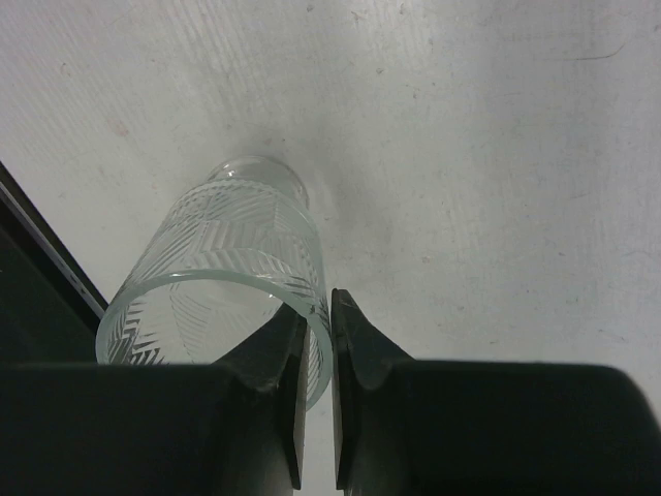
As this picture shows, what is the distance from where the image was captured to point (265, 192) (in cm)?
15.8

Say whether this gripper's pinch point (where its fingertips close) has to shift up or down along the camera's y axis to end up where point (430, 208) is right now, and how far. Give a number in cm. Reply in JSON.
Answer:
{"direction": "up", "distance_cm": 3.9}

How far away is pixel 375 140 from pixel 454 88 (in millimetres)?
43

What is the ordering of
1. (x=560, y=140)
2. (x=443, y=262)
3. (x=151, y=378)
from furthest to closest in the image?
(x=443, y=262) > (x=560, y=140) > (x=151, y=378)

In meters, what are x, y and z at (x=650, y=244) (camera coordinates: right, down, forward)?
(0.180, -0.001, 0.225)

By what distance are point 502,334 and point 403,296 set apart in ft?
0.238

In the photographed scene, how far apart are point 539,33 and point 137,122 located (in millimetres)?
186

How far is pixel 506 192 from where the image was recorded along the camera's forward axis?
210mm

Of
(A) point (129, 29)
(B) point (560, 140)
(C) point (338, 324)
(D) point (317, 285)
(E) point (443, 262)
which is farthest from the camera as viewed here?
(E) point (443, 262)

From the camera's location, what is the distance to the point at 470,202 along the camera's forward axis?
0.698 feet

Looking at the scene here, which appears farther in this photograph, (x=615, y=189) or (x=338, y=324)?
(x=615, y=189)

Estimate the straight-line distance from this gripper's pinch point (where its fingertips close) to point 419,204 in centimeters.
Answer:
9.2

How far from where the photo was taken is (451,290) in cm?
24.1

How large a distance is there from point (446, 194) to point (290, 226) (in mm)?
100

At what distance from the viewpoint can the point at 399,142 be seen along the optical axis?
7.78 inches

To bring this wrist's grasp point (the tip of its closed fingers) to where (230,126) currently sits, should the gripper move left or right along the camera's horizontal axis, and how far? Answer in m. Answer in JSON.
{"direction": "left", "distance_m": 0.044}

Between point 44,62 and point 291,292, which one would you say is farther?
point 44,62

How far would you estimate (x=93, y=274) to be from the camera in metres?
0.236

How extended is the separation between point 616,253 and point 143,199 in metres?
0.263

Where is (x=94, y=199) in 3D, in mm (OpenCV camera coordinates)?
(-124, -25, 213)

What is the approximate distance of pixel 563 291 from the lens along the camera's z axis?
0.241 m

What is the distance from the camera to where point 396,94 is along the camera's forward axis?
0.613 feet

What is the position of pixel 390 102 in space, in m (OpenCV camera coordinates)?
(0.029, -0.067, 0.189)

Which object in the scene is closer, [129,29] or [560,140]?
[129,29]

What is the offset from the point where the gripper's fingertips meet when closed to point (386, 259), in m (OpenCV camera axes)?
(0.036, -0.011, 0.081)

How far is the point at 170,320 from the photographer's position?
0.506 feet

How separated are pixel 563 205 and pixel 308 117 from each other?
0.463 ft
